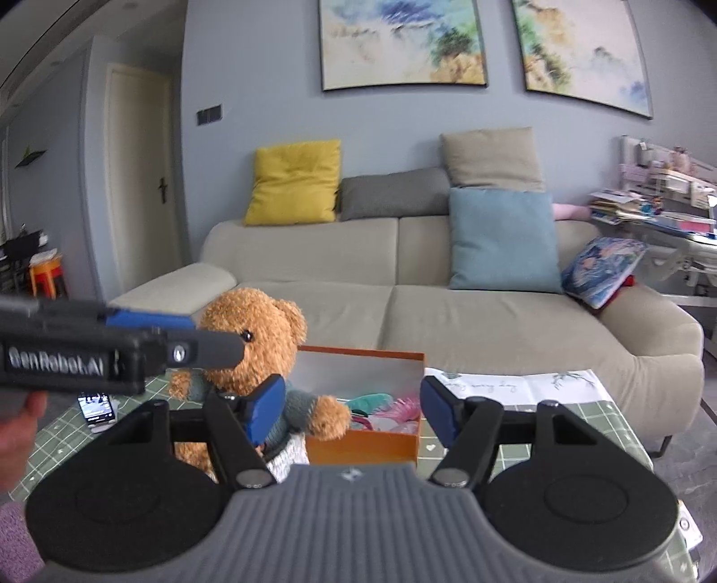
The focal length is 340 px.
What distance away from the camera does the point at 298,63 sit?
1348 mm

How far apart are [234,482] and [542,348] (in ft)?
2.820

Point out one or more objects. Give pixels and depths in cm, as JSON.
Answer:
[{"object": "green checked cloth", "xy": [608, 421], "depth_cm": 46.4}, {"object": "box", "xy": [363, 446], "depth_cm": 38.4}, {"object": "beige sofa", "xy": [493, 314], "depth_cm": 93.3}, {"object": "phone", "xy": [97, 408], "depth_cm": 49.1}]

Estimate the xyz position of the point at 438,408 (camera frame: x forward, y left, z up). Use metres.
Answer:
(0.117, -0.031, -0.039)

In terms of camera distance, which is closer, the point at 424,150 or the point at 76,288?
the point at 424,150

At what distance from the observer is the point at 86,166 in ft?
5.819

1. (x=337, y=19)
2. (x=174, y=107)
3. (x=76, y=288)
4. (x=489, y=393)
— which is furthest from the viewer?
(x=174, y=107)

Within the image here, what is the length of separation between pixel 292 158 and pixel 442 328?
1072 millimetres

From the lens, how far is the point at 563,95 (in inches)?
44.34

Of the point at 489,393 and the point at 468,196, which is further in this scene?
the point at 468,196

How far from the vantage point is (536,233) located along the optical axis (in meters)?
1.118

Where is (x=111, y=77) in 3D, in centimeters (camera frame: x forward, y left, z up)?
(173.9, 200.4, 185.4)

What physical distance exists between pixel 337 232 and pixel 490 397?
989 mm

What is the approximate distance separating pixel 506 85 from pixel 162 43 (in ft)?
9.404

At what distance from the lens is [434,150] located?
138.2cm

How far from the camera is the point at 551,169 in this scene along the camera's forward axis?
127.4cm

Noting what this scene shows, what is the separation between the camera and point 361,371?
1.934ft

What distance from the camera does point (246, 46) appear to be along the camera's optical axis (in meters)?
1.349
